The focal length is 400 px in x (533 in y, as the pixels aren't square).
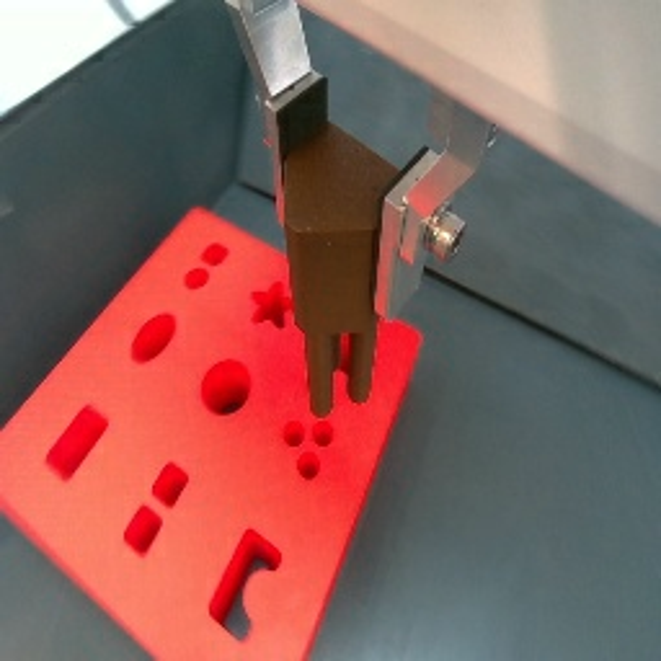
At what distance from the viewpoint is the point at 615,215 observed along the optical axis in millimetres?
353

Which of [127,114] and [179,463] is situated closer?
[179,463]

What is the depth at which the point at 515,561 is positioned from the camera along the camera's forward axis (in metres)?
0.291

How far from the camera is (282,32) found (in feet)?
0.408

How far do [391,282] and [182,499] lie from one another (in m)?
0.190

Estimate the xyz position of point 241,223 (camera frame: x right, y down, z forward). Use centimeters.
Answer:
(-9.1, -8.9, 44.7)

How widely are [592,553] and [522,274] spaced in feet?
0.617

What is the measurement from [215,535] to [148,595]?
0.139 ft

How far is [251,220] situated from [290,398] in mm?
212

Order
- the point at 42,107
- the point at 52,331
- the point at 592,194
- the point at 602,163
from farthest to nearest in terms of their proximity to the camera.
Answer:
the point at 592,194
the point at 52,331
the point at 42,107
the point at 602,163

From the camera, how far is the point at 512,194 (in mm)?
381

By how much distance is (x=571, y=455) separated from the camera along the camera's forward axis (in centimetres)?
33.1

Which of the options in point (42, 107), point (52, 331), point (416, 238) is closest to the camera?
point (416, 238)

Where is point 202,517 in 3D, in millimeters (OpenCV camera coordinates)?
(-74, 87, 248)

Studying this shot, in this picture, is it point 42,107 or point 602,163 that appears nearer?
point 602,163

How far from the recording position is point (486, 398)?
1.161 ft

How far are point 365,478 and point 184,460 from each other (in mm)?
119

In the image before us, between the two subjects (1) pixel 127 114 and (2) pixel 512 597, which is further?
(1) pixel 127 114

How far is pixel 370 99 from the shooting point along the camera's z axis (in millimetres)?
413

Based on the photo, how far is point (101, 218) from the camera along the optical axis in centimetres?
34.2

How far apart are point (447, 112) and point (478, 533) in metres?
0.263

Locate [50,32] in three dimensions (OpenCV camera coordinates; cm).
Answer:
(-21.0, -17.2, 30.8)

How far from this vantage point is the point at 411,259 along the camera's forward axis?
120 millimetres
